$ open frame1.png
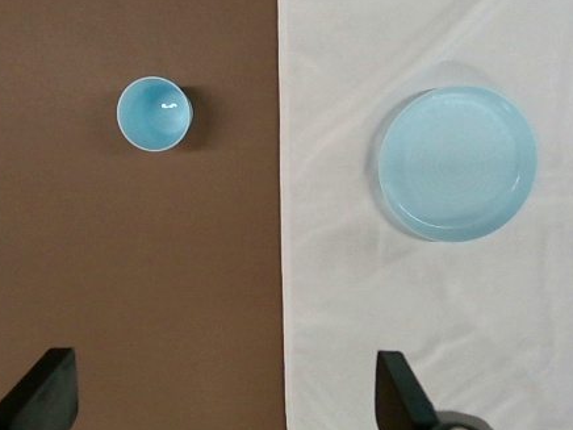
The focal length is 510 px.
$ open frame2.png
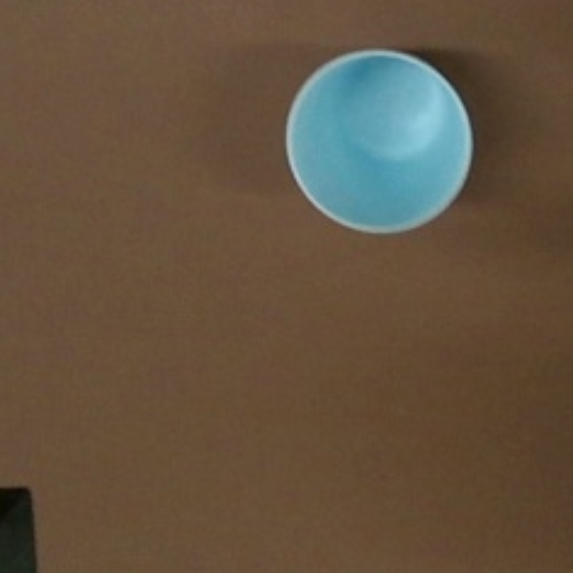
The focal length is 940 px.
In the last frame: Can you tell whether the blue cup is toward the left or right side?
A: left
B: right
B

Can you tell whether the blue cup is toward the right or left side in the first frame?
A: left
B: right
A

